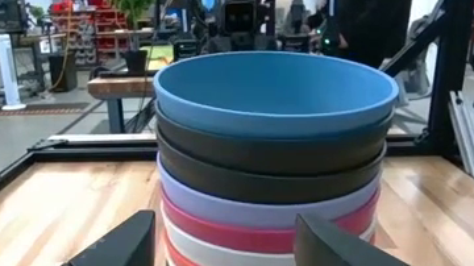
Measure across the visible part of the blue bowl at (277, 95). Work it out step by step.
Actual span ~ 13.3 cm
Edges: (155, 91), (395, 99)
Span in pixels = sqrt((395 - 155)**2 + (99 - 91)**2) = 240 px
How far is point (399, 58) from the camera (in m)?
0.699
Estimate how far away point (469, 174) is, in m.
0.653
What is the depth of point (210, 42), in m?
0.593
